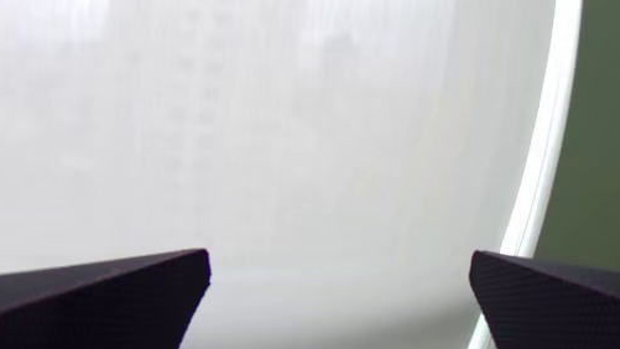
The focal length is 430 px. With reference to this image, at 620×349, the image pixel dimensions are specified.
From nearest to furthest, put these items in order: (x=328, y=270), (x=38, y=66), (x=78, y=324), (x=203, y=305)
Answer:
(x=78, y=324), (x=38, y=66), (x=203, y=305), (x=328, y=270)

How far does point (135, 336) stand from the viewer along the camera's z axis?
0.071 m

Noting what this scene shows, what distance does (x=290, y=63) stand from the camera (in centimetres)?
35.0

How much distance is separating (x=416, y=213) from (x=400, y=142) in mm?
90

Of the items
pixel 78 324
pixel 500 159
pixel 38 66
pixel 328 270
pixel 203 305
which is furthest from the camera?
pixel 500 159

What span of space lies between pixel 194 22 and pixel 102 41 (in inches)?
2.92

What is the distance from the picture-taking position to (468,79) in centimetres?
43.8

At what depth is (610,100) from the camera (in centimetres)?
55.4

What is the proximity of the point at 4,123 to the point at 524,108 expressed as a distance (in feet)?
1.845

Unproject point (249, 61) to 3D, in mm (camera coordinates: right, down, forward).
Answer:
(-50, -91, 335)

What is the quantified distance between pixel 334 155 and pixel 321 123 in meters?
0.035

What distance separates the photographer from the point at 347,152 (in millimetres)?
400

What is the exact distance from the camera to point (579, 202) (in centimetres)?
57.8

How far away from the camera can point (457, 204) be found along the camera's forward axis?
486mm

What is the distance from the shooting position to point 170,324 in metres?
0.084

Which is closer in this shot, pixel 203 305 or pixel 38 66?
pixel 38 66

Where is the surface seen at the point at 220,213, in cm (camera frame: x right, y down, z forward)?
(-7.8, 3.4, 36.4)

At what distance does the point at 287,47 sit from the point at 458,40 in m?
0.193

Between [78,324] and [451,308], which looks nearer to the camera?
[78,324]

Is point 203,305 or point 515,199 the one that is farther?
point 515,199

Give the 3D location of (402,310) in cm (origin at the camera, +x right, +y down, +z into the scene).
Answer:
(11.2, 16.8, 49.9)

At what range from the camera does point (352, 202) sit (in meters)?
0.420

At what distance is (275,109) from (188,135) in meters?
0.076
